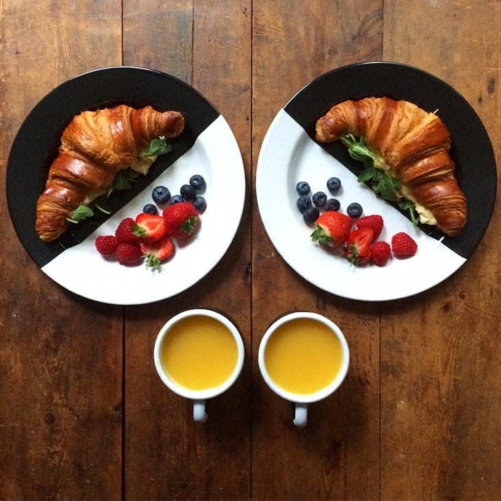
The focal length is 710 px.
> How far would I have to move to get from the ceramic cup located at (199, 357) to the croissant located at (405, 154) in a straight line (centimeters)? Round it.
29 centimeters
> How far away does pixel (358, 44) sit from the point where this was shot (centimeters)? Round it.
76 centimeters
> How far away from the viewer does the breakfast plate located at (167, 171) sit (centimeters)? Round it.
75 centimeters
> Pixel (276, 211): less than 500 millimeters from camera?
no
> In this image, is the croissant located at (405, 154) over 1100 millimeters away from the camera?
no
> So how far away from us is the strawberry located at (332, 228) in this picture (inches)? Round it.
29 inches
